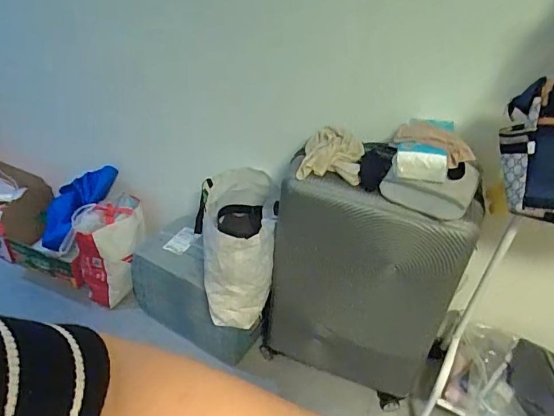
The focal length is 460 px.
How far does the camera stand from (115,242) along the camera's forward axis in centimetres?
161.0

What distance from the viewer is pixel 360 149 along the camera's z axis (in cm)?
113.4

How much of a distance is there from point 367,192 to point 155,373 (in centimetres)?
83.3

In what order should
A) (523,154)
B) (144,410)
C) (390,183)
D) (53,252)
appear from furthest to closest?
1. (53,252)
2. (390,183)
3. (523,154)
4. (144,410)

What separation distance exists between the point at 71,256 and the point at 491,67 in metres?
1.492

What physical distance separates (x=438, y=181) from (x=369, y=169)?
0.151 m

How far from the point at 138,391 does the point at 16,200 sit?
2.015 metres

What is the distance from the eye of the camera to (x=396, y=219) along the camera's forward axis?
1038 millimetres

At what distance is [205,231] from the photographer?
124.4 centimetres

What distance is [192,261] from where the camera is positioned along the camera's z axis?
152.9 cm

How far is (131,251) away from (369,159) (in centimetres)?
94.1

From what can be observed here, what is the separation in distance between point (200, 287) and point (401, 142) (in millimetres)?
773

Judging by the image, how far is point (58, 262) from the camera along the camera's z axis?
1.739 m

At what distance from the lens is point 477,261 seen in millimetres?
1173

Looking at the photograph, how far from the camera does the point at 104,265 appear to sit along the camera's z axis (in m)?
1.669

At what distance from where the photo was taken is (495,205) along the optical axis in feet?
3.614

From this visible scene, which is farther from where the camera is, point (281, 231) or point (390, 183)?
point (281, 231)

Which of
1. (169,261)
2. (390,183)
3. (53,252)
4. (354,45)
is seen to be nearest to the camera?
(354,45)

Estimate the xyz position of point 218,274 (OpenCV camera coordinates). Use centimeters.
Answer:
(-15.7, 18.0, 123.5)

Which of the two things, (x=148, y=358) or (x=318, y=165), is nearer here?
(x=148, y=358)

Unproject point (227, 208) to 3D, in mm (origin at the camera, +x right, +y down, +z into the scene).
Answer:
(-163, 1, 1499)

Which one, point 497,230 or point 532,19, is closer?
point 532,19

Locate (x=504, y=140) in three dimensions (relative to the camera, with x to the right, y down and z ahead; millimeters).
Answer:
(453, -134, 916)
